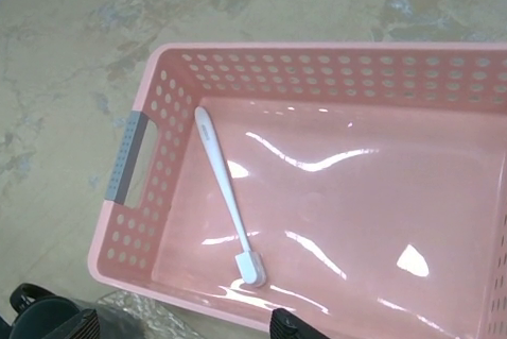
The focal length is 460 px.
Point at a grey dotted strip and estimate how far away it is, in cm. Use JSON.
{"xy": [138, 120], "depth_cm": 38.8}
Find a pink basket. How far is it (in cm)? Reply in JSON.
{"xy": [390, 140], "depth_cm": 37.7}
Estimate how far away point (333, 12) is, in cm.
43.4
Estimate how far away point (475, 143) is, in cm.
34.9
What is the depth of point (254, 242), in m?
0.403
